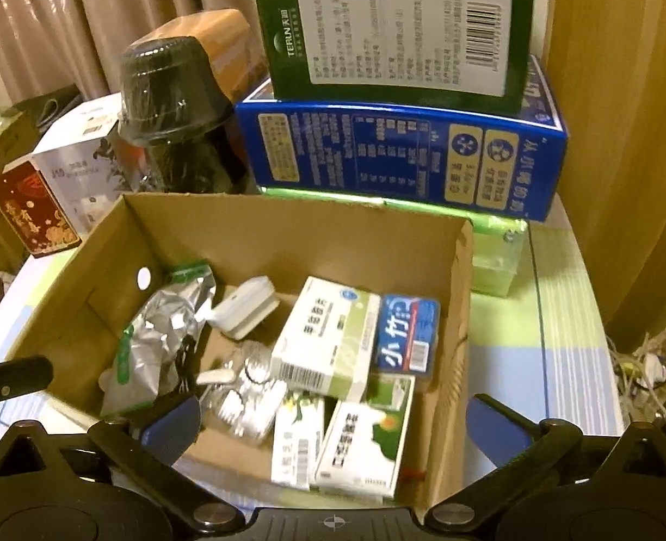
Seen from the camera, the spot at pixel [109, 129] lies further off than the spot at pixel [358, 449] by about 108 mm.
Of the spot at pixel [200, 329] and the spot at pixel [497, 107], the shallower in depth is the spot at pixel [497, 107].
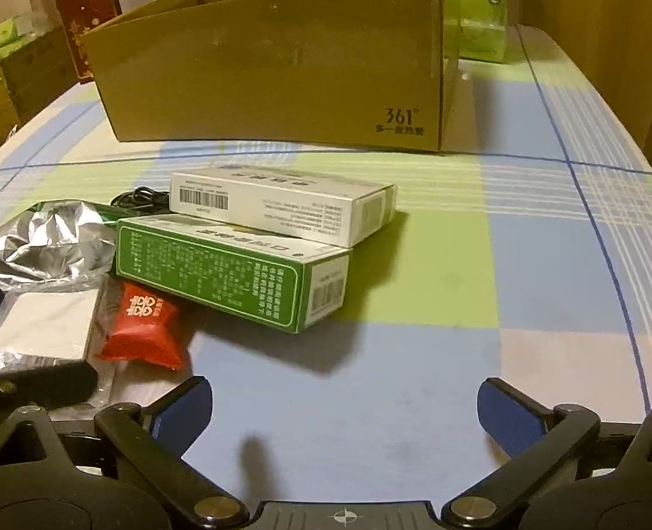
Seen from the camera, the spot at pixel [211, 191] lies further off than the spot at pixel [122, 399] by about 46 mm.
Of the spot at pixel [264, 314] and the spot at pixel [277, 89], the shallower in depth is the spot at pixel [264, 314].
